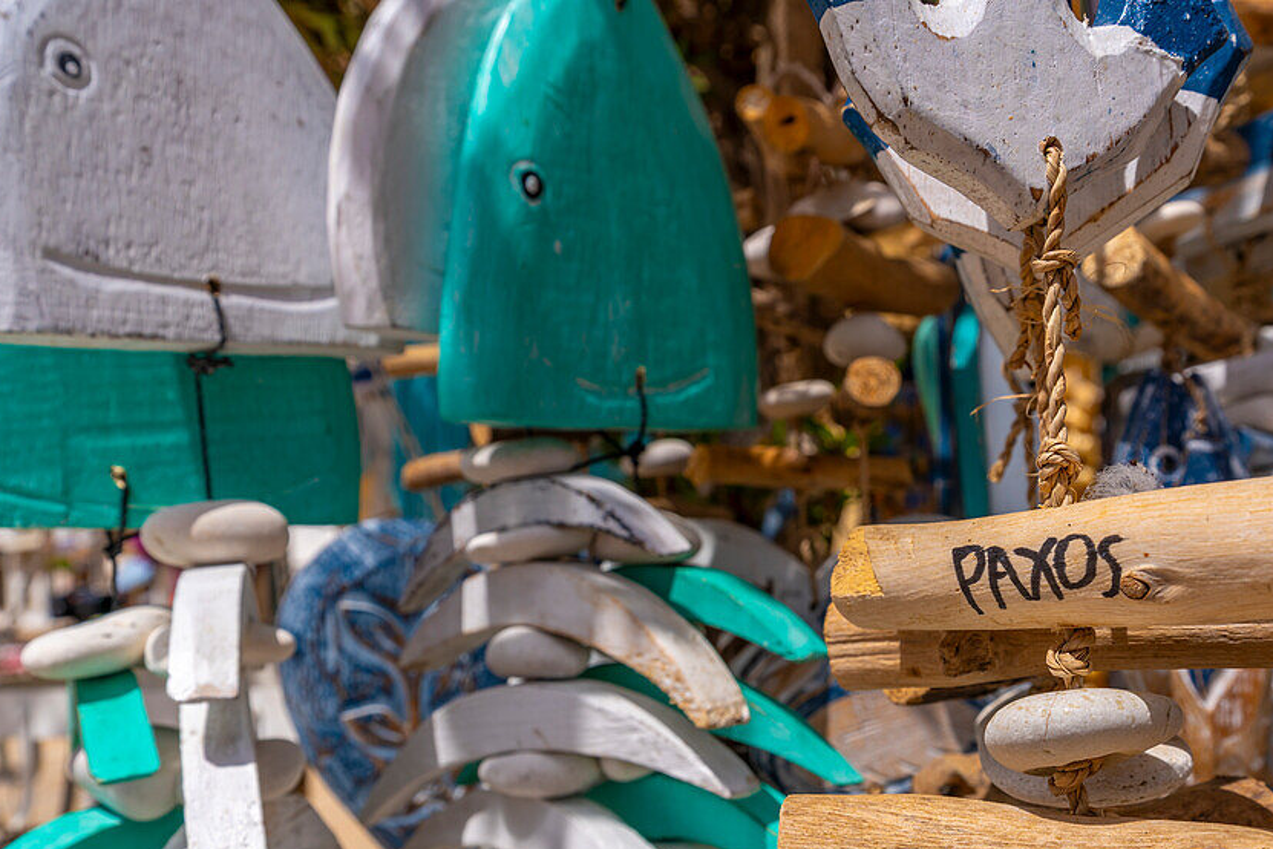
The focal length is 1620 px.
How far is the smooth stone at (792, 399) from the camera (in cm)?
50.9
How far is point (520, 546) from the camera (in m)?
0.417
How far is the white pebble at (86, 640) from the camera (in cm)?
38.6
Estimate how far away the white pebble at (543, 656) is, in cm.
41.6
